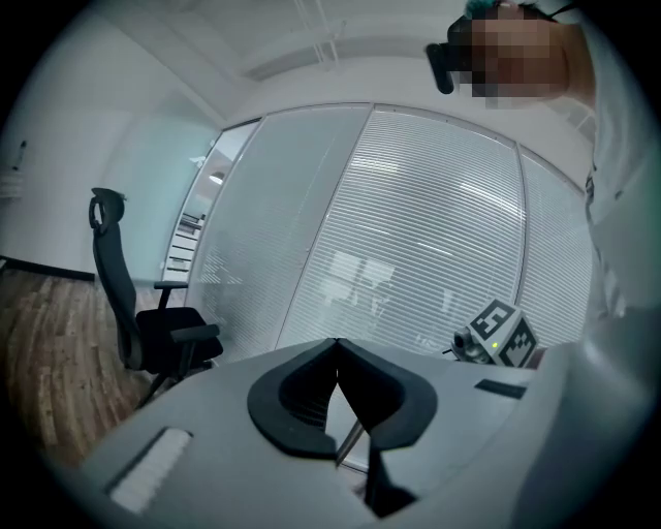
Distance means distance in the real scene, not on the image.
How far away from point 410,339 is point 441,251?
42.5cm

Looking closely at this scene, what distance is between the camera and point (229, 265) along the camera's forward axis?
1.04 m

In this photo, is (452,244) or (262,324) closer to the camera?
(452,244)

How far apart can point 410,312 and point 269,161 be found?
1417 mm

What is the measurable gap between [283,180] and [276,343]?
1067mm

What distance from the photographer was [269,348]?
84.1 cm

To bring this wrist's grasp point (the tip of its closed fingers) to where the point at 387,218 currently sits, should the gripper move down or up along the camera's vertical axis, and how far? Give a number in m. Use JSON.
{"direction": "up", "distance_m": 0.273}

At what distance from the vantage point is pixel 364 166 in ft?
2.69

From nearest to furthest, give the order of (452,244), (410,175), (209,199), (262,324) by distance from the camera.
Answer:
1. (452,244)
2. (410,175)
3. (262,324)
4. (209,199)

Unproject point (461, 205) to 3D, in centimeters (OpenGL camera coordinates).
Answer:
(64.6, 28.8, -62.2)

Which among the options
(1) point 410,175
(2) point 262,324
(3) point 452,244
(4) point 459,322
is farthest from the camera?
(2) point 262,324

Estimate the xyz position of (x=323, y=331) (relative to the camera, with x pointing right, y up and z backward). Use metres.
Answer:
(-0.039, -0.348, -0.754)

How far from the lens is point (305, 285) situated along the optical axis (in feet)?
2.70

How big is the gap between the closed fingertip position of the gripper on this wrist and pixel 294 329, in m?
0.79

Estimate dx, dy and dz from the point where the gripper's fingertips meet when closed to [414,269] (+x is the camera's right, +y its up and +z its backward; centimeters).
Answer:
(37.0, 2.4, -55.2)

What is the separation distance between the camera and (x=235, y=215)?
1.09m

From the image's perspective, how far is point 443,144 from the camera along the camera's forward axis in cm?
68.1

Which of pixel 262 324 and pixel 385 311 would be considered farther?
pixel 262 324

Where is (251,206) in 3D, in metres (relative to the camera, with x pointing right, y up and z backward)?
(-0.595, 0.422, -1.053)

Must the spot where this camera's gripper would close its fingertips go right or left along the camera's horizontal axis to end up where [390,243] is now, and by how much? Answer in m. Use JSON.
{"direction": "right", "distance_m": 0.275}

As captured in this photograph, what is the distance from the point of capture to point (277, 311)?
33.85 inches

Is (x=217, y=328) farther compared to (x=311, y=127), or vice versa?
(x=311, y=127)

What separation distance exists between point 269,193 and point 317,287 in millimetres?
756

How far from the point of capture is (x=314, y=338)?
2.496 feet

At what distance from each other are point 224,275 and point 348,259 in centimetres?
93.9

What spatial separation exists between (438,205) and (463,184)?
0.21 meters

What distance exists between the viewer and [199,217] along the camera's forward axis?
182.0 centimetres
